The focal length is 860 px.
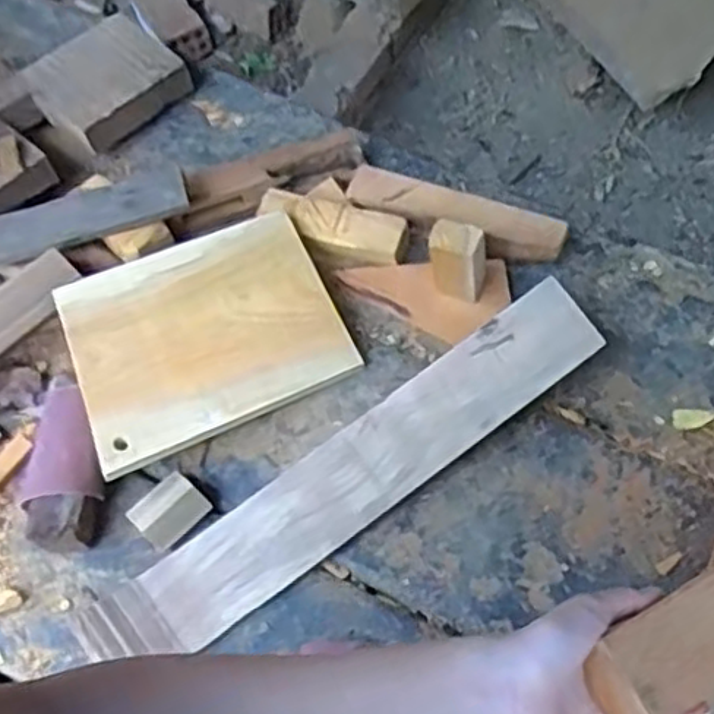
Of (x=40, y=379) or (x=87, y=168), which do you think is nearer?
(x=40, y=379)

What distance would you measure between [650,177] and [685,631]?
1.523 meters

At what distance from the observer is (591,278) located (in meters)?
0.869

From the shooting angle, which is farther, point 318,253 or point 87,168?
point 87,168

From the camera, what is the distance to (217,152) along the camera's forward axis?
3.260 feet

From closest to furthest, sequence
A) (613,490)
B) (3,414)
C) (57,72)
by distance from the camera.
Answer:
(613,490)
(3,414)
(57,72)

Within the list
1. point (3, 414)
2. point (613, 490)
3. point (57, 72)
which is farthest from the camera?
point (57, 72)

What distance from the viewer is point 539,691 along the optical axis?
0.371 m

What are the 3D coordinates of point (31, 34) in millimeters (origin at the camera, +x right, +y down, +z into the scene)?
(-375, -372, 1091)

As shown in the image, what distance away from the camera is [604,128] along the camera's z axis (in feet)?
6.021

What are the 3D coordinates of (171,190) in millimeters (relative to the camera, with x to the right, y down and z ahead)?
(-178, -159, 881)

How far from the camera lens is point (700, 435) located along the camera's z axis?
77.2 centimetres

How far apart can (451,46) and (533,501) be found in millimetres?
1438

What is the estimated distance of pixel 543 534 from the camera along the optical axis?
0.739 metres

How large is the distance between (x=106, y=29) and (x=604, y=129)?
1.147 metres

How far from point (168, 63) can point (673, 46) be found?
103.3 centimetres

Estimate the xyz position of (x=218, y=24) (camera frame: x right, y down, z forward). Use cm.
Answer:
(-29.8, -73.1, 202.5)

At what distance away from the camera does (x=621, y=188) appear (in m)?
1.746

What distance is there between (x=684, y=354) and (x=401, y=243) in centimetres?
30.1

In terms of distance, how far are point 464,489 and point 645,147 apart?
129.9 centimetres

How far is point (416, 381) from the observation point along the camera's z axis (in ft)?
2.549

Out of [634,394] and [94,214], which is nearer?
[634,394]

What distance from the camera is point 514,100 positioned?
1.883 meters
